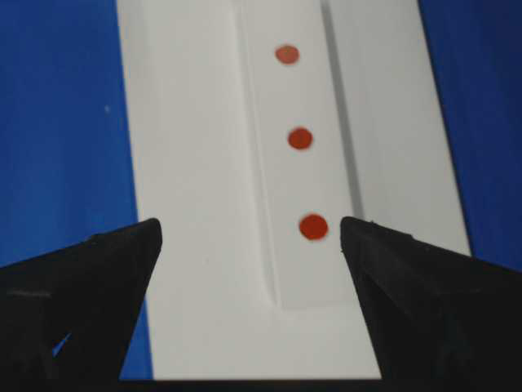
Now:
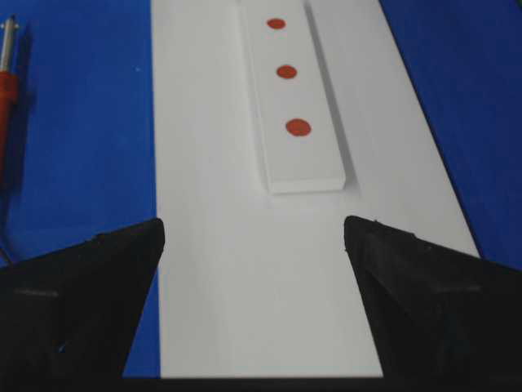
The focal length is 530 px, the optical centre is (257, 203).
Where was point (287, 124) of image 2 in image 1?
[300, 223]
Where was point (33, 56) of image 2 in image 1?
out of view
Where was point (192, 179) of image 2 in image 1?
[190, 292]
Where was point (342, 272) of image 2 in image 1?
out of view
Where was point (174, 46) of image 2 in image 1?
[157, 81]
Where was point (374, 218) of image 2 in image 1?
hidden
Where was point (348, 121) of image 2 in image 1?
[368, 201]
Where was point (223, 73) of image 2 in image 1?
[220, 126]
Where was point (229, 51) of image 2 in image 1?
[227, 88]
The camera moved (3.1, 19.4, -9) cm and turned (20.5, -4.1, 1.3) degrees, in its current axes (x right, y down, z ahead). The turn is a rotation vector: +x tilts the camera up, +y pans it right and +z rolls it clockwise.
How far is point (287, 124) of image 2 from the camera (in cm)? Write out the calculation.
Same point in image 1: (300, 223)
Lens distortion: small
Corrected for the turn = (300, 223) rotated by (-20.5, 4.1, -1.3) degrees = (347, 424)
Disparity in y = 424 - 124 = 300 px
Pixels from centre = 424 - 203 = 221 px
Depth = (focal length · move down - pixels from centre · move ahead) / disparity = (530 · 19.4 - 221 · (-9)) / 300 = (10282 - (-1989)) / 300 = 12271 / 300 = 40.9 cm
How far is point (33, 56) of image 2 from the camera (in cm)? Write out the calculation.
Same point in image 1: out of view, so can't triangulate
Depth by eye ≈ 46.3 cm
